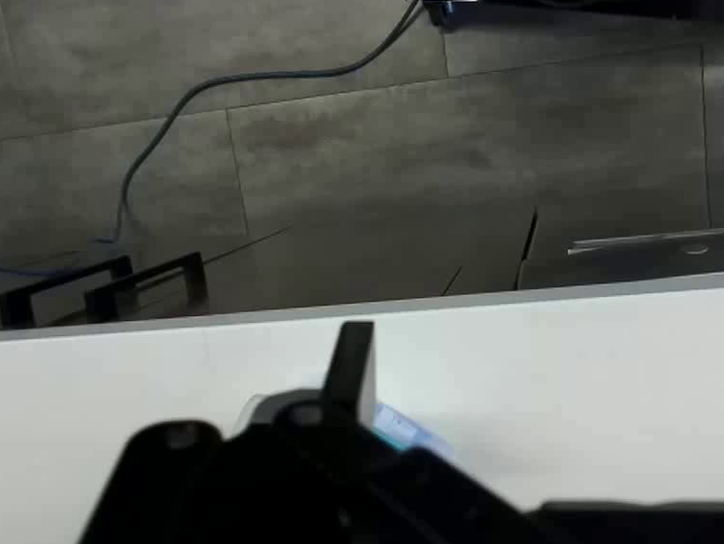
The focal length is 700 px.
Question: How far does the camera sit from pixel column 3, row 109?
Answer: 1.66 meters.

Question: How far does the camera sit from pixel column 78, row 170?
Answer: 1.64 meters.

Question: How far does the camera sit from pixel column 265, row 198?
Answer: 1.52 meters.

Question: How far does the camera sit from pixel column 572, row 56?
Answer: 1.29 meters.

Question: How far does the camera sit from pixel column 631, row 18?
Answer: 1.24 meters.

Question: How far does the camera sit from pixel column 464, row 187?
Answer: 1.39 meters.

Question: I want to know how far pixel column 599, row 150 is from the camera.
Answer: 1.31 meters.

